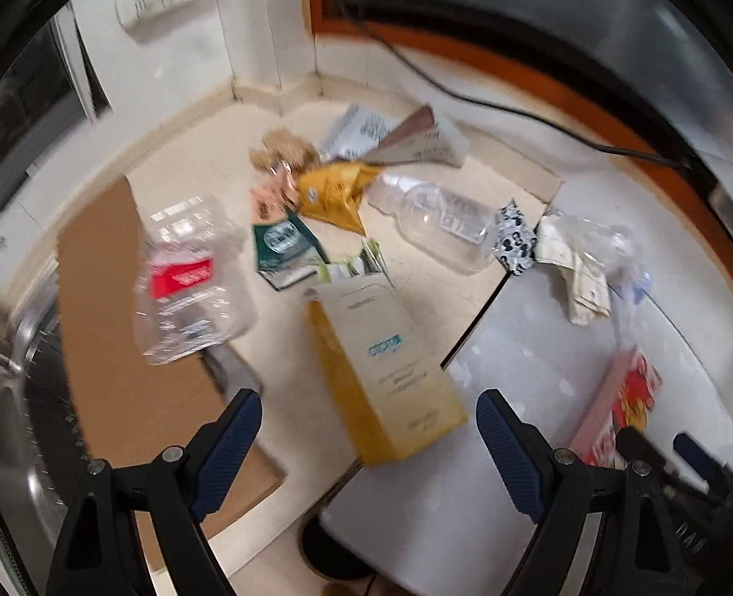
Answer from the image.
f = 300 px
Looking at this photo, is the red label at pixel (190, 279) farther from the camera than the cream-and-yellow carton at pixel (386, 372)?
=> yes
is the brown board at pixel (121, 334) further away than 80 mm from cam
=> yes
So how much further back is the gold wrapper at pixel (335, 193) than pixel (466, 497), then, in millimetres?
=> 67 mm
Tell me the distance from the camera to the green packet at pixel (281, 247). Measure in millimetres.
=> 213 mm
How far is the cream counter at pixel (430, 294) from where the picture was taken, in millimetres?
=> 234 mm
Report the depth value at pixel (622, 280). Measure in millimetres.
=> 215 mm
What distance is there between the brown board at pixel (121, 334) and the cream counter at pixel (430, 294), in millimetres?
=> 278 mm
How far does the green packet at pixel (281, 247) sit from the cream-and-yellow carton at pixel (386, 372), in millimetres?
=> 118 mm
